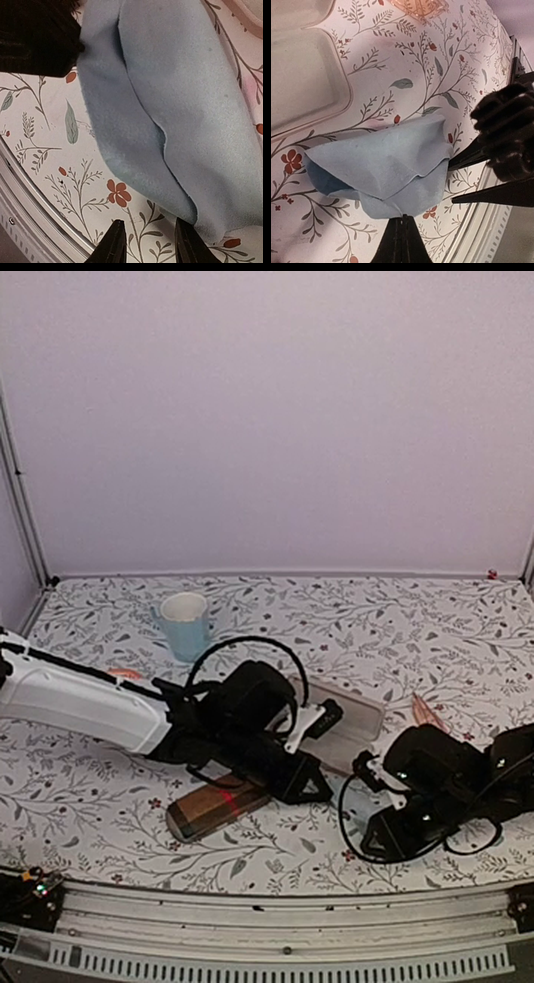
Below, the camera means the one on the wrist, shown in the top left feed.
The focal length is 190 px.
Operator: In this picture, the cloth at column 180, row 110 is left of the gripper or right?
Robot: Right.
Operator: How far in the gripper's pointing direction does the cloth at column 180, row 110 lie beyond the fingertips? Give it in inches. Round it.
Robot: Approx. 1 inch.
Operator: Determine, in the wrist camera frame, whether the TCP must shift up or down to point straight at the cloth at column 180, row 110.
Robot: Up.
